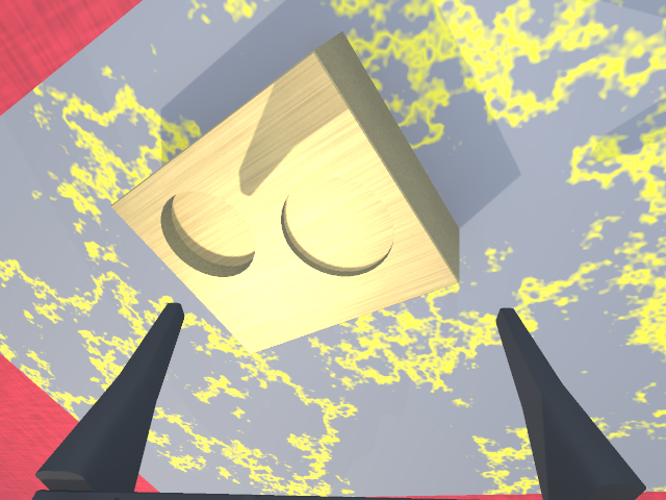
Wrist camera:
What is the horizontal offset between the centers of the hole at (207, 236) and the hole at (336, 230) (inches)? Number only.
2.2

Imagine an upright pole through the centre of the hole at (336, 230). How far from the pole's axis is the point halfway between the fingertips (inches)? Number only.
0.7

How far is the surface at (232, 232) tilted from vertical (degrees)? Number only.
90

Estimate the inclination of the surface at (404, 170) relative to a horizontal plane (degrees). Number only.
90

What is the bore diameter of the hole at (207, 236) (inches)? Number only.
1.6

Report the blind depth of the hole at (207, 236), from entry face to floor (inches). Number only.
0.3

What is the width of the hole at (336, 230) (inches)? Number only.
1.7

